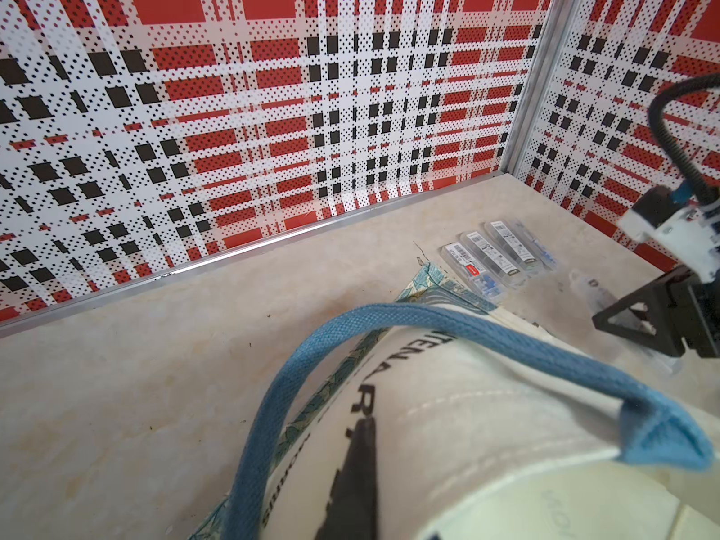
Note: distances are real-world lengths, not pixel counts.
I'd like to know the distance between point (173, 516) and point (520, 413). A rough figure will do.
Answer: 364 mm
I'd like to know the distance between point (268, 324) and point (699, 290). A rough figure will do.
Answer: 483 mm
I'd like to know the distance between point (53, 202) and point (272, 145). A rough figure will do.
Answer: 303 mm
